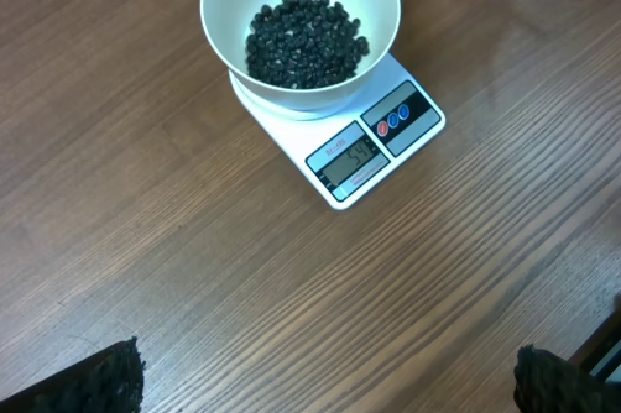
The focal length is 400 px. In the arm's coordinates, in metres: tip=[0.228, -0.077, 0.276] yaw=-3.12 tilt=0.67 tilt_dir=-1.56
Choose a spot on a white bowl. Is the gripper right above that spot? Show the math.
White bowl: pixel (379, 24)
Going straight down, the gripper lands at: (332, 325)
Gap right in the image ≈ 0.039 m
Gap up in the image ≈ 0.277 m
Image right, in the arm's axes = (cos(yaw), sin(yaw)) = (cos(-3.12), sin(-3.12)) = (-1.000, -0.022)
Image up, in the arm's axes = (-sin(yaw), cos(yaw)) = (0.022, -1.000)
Move = gap right * image right + gap up * image up = 0.039 * (-1.000, -0.022) + 0.277 * (0.022, -1.000) = (-0.033, -0.278) m
New position = tip + move = (0.228, -0.077) + (-0.033, -0.278) = (0.195, -0.355) m
Length of the move = sqrt((-0.033)^2 + (-0.278)^2) = 0.280 m
Lined up (within 0.02 m)? 0.280 >= 0.02, so no
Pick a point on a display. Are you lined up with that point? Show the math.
Display: pixel (356, 155)
Going straight down, the gripper lands at: (332, 325)
Gap right in the image ≈ 0.022 m
Gap up in the image ≈ 0.164 m
Image right, in the arm's axes = (cos(yaw), sin(yaw)) = (cos(-3.12), sin(-3.12)) = (-1.000, -0.022)
Image up, in the arm's axes = (-sin(yaw), cos(yaw)) = (0.022, -1.000)
Move = gap right * image right + gap up * image up = 0.022 * (-1.000, -0.022) + 0.164 * (0.022, -1.000) = (-0.018, -0.164) m
New position = tip + move = (0.228, -0.077) + (-0.018, -0.164) = (0.210, -0.241) m
Length of the move = sqrt((-0.018)^2 + (-0.164)^2) = 0.165 m
Lined up (within 0.02 m)? 0.165 >= 0.02, so no
